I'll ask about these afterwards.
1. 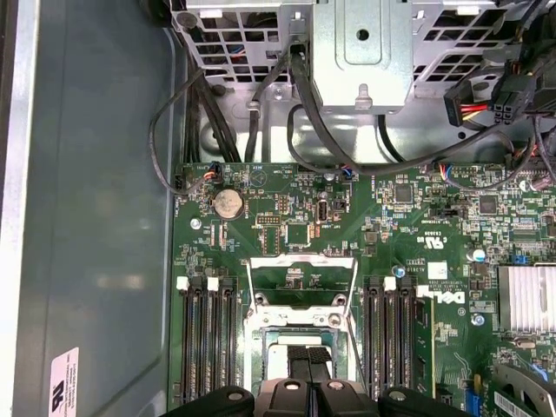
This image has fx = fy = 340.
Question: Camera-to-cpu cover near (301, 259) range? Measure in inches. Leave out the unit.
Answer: 9.3

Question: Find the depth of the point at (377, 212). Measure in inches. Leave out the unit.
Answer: 9.4

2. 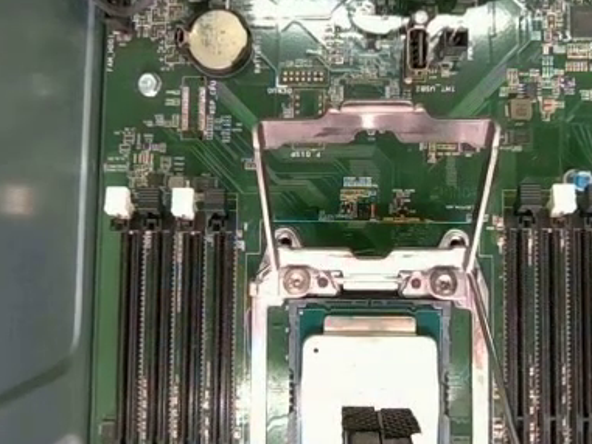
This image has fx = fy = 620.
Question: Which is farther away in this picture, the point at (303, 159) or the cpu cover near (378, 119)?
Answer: point at (303, 159)

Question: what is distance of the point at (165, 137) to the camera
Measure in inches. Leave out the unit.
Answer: 8.2

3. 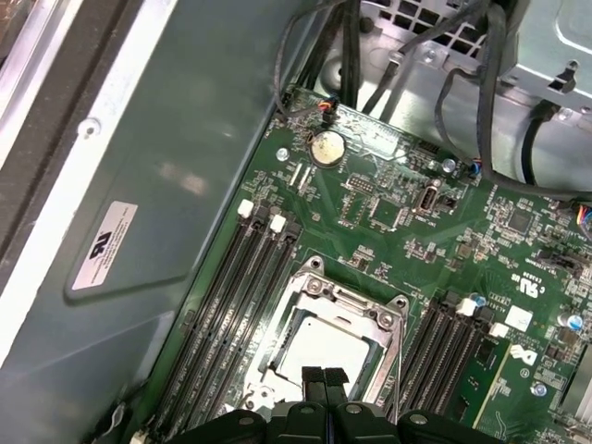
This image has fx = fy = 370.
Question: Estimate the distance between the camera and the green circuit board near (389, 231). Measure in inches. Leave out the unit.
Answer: 8.7

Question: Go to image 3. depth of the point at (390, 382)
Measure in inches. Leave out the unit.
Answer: 8.4

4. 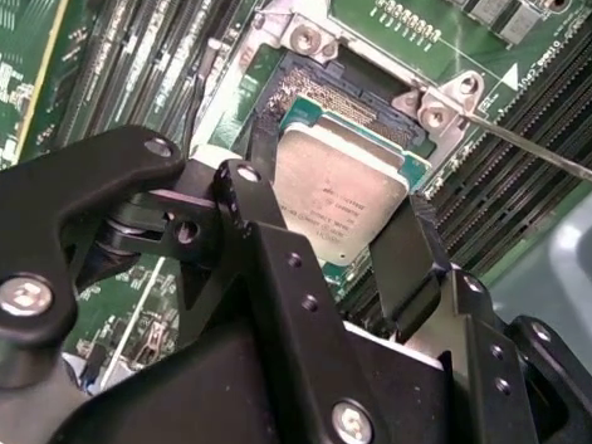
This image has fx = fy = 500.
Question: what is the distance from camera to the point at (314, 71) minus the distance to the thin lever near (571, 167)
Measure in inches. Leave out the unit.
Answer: 1.5

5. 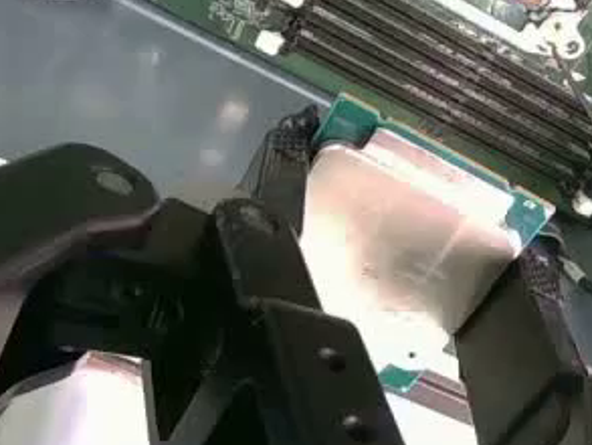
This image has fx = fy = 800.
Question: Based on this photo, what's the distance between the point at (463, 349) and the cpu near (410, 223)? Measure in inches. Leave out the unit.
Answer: 1.1

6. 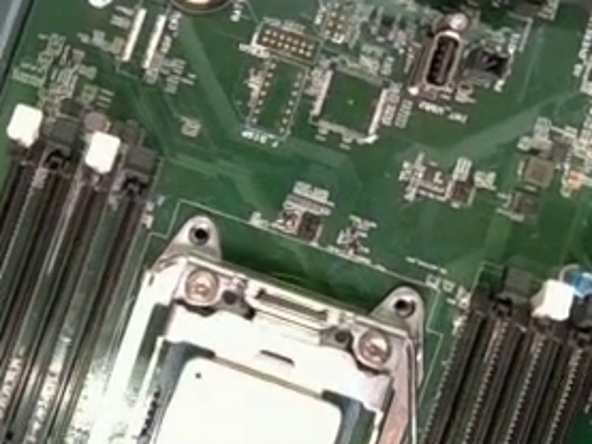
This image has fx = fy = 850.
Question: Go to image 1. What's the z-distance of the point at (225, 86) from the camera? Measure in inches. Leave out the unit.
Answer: 10.3

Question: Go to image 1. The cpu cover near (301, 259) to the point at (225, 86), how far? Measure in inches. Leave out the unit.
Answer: 5.6

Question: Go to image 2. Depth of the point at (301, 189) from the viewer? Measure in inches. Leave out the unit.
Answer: 8.0

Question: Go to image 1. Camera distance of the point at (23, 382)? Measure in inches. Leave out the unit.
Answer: 4.3

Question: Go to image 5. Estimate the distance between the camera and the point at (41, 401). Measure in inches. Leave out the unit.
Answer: 16.7

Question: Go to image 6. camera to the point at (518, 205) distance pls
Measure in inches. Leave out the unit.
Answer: 8.9

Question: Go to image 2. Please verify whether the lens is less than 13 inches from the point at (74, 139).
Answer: yep

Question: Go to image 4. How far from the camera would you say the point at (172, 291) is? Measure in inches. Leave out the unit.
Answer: 8.0

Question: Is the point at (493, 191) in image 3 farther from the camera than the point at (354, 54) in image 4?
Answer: yep

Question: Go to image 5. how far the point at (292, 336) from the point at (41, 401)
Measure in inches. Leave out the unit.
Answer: 14.6

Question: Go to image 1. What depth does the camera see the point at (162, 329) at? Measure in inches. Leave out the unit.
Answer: 9.1

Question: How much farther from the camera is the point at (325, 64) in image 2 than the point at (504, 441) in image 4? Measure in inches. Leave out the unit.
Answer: 5.0

